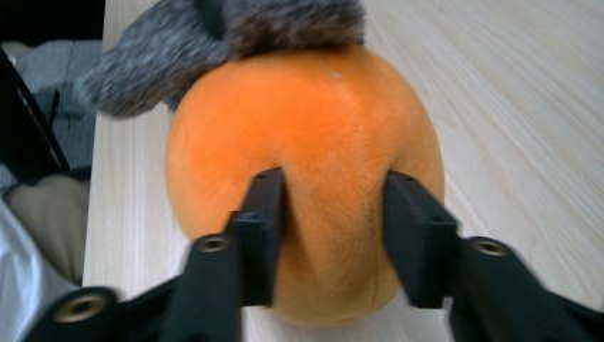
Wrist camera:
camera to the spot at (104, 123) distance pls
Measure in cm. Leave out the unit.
23.5

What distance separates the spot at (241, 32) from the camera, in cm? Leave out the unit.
11.5

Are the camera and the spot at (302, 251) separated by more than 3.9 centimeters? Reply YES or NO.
YES.

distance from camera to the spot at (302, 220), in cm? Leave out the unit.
9.0

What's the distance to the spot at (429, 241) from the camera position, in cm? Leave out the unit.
6.9

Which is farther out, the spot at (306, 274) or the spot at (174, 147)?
spot at (174, 147)

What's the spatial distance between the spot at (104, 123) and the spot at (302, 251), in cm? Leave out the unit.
21.7

